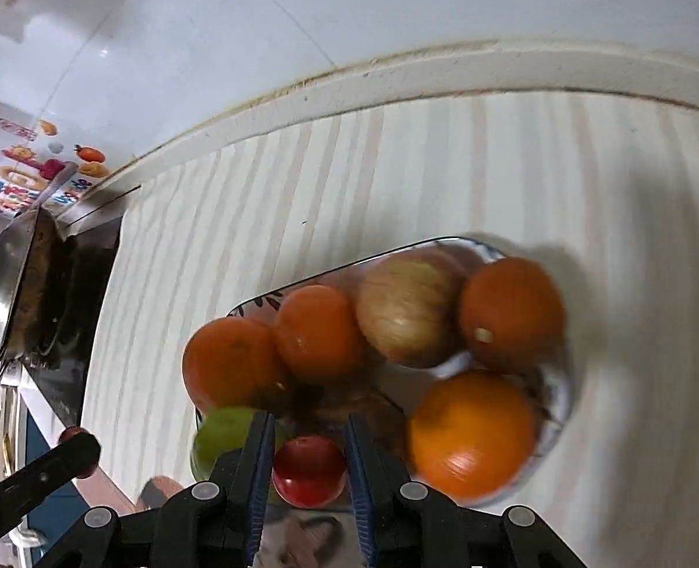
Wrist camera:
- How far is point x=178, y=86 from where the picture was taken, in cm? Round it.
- roughly 32 centimeters
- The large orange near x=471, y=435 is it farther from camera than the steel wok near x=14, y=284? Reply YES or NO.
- NO
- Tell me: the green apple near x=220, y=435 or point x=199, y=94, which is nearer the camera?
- the green apple near x=220, y=435
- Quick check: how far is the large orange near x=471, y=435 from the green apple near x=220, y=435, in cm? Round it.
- roughly 12 centimeters
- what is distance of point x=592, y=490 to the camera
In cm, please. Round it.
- roughly 15 centimeters
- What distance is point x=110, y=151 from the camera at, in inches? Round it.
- roughly 18 inches
